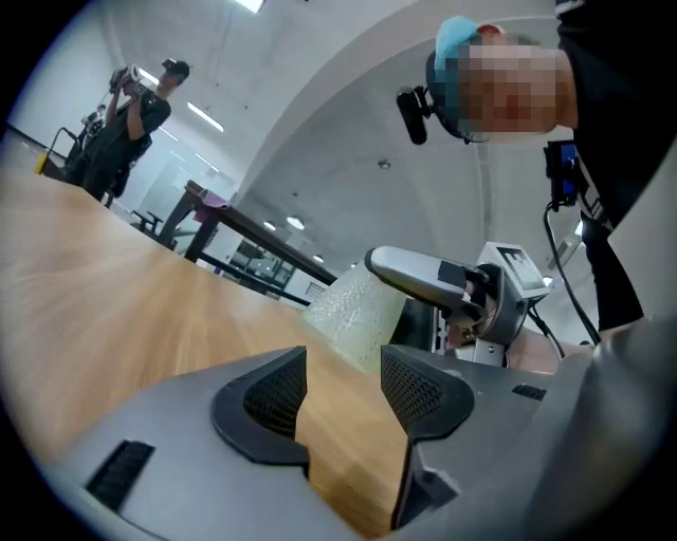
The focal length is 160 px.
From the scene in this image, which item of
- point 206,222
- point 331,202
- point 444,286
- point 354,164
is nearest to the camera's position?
point 444,286

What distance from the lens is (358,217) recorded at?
4.45 meters

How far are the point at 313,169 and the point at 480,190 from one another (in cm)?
343.4

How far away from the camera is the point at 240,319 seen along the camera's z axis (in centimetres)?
31.7

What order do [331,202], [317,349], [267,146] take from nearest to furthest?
[317,349] < [267,146] < [331,202]

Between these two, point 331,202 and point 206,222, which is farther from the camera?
point 331,202

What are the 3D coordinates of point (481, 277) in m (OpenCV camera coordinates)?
(0.124, 0.007, 0.115)

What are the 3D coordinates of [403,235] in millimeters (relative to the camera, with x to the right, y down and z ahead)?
(1786, -1000, 4420)

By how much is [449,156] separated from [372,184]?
1.63 m

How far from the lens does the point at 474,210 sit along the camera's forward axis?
251.9 centimetres

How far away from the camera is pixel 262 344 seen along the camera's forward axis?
273mm

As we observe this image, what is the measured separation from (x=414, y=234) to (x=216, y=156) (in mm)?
6168

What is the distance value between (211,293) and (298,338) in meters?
0.26

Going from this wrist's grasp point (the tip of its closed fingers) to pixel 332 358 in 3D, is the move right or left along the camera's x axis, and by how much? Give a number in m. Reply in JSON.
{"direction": "left", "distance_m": 0.033}

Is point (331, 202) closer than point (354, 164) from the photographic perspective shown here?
No

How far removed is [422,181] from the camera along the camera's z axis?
2.60 metres

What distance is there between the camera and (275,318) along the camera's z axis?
0.47m

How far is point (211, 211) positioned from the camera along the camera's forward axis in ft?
1.74

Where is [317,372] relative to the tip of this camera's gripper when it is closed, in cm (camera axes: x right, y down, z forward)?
(-5.6, 15.3, 17.5)

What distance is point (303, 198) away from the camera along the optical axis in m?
4.50

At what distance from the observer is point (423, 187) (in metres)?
2.71

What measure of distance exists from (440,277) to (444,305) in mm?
28

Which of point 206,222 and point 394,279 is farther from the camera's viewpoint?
point 206,222

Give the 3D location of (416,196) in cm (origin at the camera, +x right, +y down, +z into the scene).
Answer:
(154.7, -153.8, 299.0)

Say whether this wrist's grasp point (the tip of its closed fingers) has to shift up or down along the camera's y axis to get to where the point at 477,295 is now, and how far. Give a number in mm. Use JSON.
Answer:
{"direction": "up", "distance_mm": 31}

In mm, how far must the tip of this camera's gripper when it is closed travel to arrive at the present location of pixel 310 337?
411

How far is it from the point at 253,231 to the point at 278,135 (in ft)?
5.53
